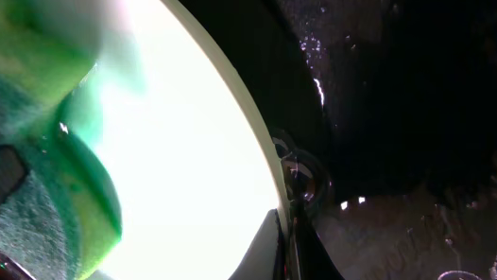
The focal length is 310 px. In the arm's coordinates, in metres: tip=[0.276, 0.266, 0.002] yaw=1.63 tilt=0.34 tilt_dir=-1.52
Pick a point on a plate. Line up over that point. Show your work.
Plate: pixel (191, 132)
Where the gripper would land: (290, 215)
Error right in the picture ≈ -0.035 m
Error up in the picture ≈ 0.025 m
Picture right, in the arm's axes = (cos(yaw), sin(yaw)) = (cos(1.63), sin(1.63)) = (-0.059, 0.998)
Picture up, in the arm's axes = (-sin(yaw), cos(yaw)) = (-0.998, -0.059)
Move = error right × picture right + error up × picture up = -0.035 × (-0.059, 0.998) + 0.025 × (-0.998, -0.059) = (-0.023, -0.036) m
New position = tip + move = (0.276, 0.266) + (-0.023, -0.036) = (0.253, 0.230) m
Length of the move = √((-0.023)² + (-0.036)²) = 0.043 m
Lined up already (within 0.02 m)? 0.043 ≥ 0.02, so no
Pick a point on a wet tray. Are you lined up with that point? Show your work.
Wet tray: pixel (436, 95)
Where the gripper would land: (290, 215)
Error right in the picture ≈ 0.036 m
Error up in the picture ≈ 0.046 m
Picture right, in the arm's axes = (cos(yaw), sin(yaw)) = (cos(1.63), sin(1.63)) = (-0.059, 0.998)
Picture up, in the arm's axes = (-sin(yaw), cos(yaw)) = (-0.998, -0.059)
Move = error right × picture right + error up × picture up = 0.036 × (-0.059, 0.998) + 0.046 × (-0.998, -0.059) = (-0.048, 0.033) m
New position = tip + move = (0.276, 0.266) + (-0.048, 0.033) = (0.228, 0.299) m
Length of the move = √((-0.048)² + 0.033²) = 0.058 m
Lined up (within 0.02 m)? 0.058 ≥ 0.02, so no
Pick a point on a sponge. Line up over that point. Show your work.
Sponge: pixel (39, 188)
Where the gripper would land: (290, 215)
Error right in the picture ≈ -0.101 m
Error up in the picture ≈ -0.005 m (as if seen from straight overhead; perspective puts the point's pixel above the landing spot)
Picture right, in the arm's axes = (cos(yaw), sin(yaw)) = (cos(1.63), sin(1.63)) = (-0.059, 0.998)
Picture up, in the arm's axes = (-sin(yaw), cos(yaw)) = (-0.998, -0.059)
Move = error right × picture right + error up × picture up = -0.101 × (-0.059, 0.998) + (-0.005) × (-0.998, -0.059) = (0.011, -0.101) m
New position = tip + move = (0.276, 0.266) + (0.011, -0.101) = (0.287, 0.165) m
Length of the move = √(0.011² + (-0.101)²) = 0.102 m
Lined up already (within 0.02 m)? 0.102 ≥ 0.02, so no
